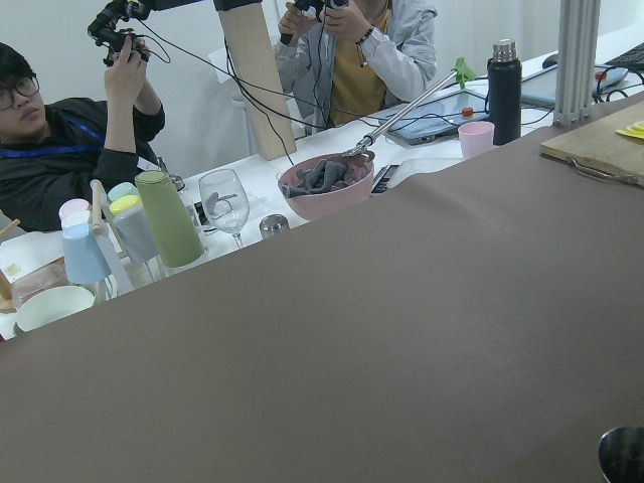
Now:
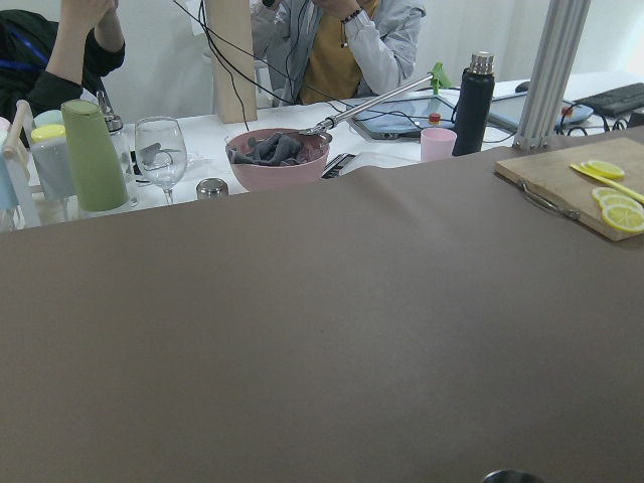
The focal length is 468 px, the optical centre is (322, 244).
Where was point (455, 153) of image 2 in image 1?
[496, 142]
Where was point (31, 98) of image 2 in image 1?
[97, 175]
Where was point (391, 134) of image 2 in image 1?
[428, 137]
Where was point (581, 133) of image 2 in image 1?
[620, 95]
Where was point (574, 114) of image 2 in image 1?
[608, 77]
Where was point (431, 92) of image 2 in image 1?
[457, 87]
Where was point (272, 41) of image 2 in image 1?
[297, 74]
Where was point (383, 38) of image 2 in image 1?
[400, 47]
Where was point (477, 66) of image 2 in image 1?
[500, 55]
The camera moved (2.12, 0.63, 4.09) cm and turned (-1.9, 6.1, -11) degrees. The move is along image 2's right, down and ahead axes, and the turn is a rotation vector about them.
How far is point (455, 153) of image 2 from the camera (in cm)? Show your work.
Match in image 1: (496, 142)
Lens distortion: small
Corrected for the turn = (496, 142) rotated by (1.9, -6.1, 11) degrees = (459, 159)
Parallax in y = 159 - 153 = 6 px, too small to triangulate
Estimated depth ≈ 110.8 cm
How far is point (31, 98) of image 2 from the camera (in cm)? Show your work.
Match in image 1: (97, 175)
Lens distortion: small
Corrected for the turn = (97, 175) rotated by (1.9, -6.1, 11) degrees = (51, 105)
Parallax in x = 51 - 31 = 20 px
Pixels from centre = 51 - 322 = -271 px
Depth = (focal length * move right - pixels from centre * move ahead) / parallax = (468 * 2.12 - (-271) * 4.09) / 20 = (992.16 - (-1108.39)) / 20 = 2100.55 / 20 = 105.0 cm
